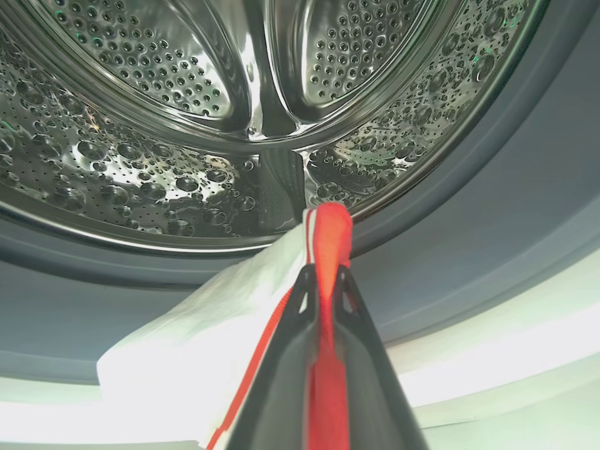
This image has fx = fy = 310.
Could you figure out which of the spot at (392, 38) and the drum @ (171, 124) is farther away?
the drum @ (171, 124)
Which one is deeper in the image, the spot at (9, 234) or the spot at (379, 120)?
the spot at (379, 120)
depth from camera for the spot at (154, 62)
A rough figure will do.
40 cm
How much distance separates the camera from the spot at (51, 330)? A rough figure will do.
16 cm
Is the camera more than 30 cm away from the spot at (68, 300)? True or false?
false
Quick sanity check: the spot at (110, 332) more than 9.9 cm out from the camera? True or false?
true
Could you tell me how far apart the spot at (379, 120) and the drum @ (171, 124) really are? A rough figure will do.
29 cm
